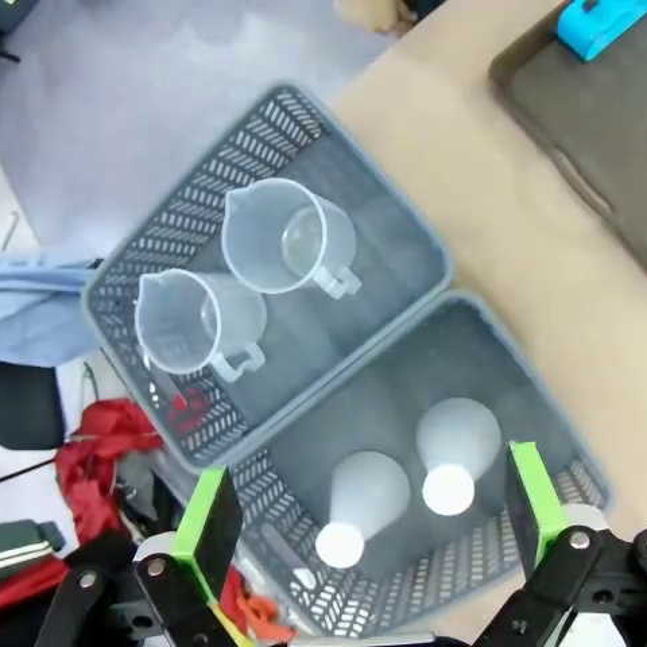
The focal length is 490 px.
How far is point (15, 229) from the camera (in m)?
1.910
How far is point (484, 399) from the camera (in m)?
0.466
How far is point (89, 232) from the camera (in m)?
1.753
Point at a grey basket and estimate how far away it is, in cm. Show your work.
Location: (205, 417)
Endpoints: (126, 383), (378, 171)
Apparent span = √((378 − 126)² + (383 − 171)²) = 329 px
Real span ≈ 32.6 cm
Depth = focal length × real span ÷ apparent span = 490 × 32.6 ÷ 329 = 48.6 cm
